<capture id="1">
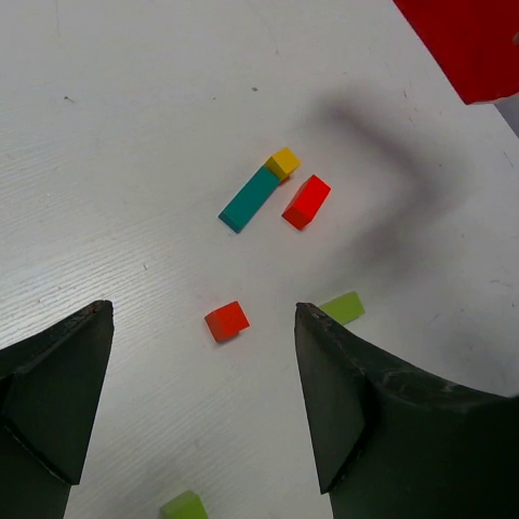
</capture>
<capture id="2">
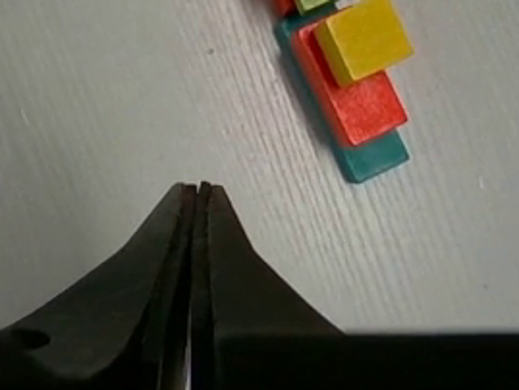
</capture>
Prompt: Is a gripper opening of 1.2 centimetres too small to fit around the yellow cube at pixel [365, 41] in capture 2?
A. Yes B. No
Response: A

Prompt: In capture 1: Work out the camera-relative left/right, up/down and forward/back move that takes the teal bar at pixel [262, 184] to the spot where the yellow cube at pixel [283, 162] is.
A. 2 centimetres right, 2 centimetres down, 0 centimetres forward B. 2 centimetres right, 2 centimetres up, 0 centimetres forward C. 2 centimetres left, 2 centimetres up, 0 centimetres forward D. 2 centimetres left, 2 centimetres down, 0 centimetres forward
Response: B

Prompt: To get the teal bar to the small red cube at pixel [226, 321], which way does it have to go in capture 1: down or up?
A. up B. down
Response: B

